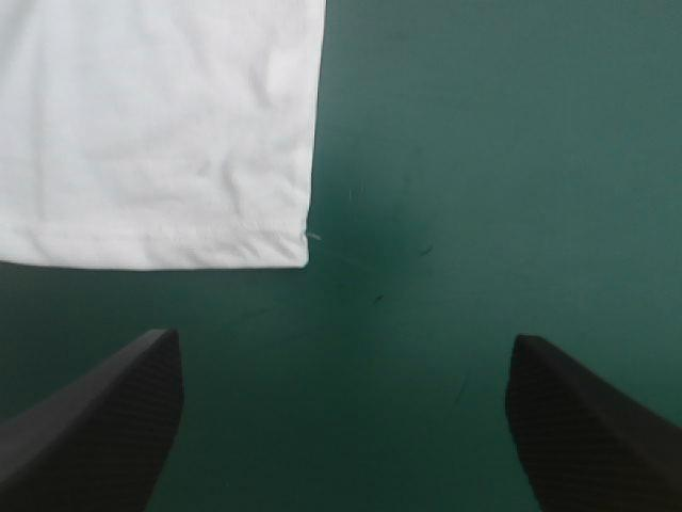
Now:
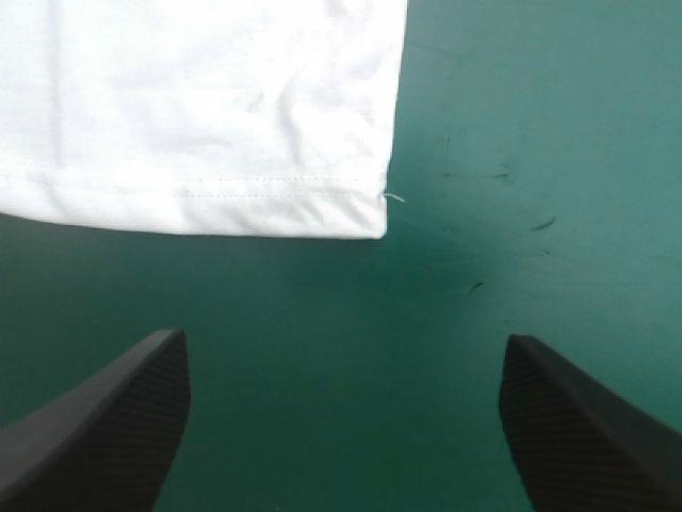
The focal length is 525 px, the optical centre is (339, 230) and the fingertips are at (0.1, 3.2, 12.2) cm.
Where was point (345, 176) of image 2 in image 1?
[275, 221]
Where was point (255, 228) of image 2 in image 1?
[205, 263]
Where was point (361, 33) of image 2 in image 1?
[283, 119]
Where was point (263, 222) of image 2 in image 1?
[211, 258]
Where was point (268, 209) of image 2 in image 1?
[215, 248]
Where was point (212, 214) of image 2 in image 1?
[170, 254]
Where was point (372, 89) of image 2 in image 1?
[293, 158]
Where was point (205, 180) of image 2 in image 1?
[163, 228]
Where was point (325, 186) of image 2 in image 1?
[259, 229]
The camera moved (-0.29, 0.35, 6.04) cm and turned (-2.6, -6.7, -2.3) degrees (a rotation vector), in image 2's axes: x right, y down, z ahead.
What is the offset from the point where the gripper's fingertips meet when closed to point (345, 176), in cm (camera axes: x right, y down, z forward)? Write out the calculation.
Same point in image 1: (275, 221)
Lens distortion: small
Corrected for the turn = (275, 221) rotated by (2.6, 6.7, 2.3) degrees = (338, 196)
Parallax in y = 196 - 176 = 20 px
Pixels from centre = 196 - 230 = -34 px
Depth = (focal length * move down - pixels from centre * move ahead) / parallax = (525 * 0.35 - (-34) * 6.04) / 20 = (183.75 - (-205.36)) / 20 = 389.11 / 20 = 19.5 cm
Right of the camera = (x - centre x) * depth / focal length = (345 - 339) * 19.5 / 525 = 0.2 cm
Down from the camera = (y - centre y) * depth / focal length = (176 - 230) * 19.5 / 525 = -2.0 cm
From the fingertips = (right, down, depth) - fingertips = (0.2, -2.0, 19.5) - (0.1, 3.2, 12.2) = (0.1, -5.2, 7.3) cm
Between the fingers? no
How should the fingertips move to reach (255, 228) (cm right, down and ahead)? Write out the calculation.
Same point in image 1: (205, 263)
Lens distortion: small, but the point shifts too little to triangulate reliably
Depth by eye: about 18.9 cm
Right of the camera = (x - centre x) * depth / focal length = (255 - 339) * 18.9 / 525 = -3.0 cm
Down from the camera = (y - centre y) * depth / focal length = (228 - 230) * 18.9 / 525 = -0.1 cm
From the fingertips = (right, down, depth) - fingertips = (-3.0, -0.1, 18.9) - (0.1, 3.2, 12.2) = (-3.1, -3.3, 6.7) cm
Between the fingers? no
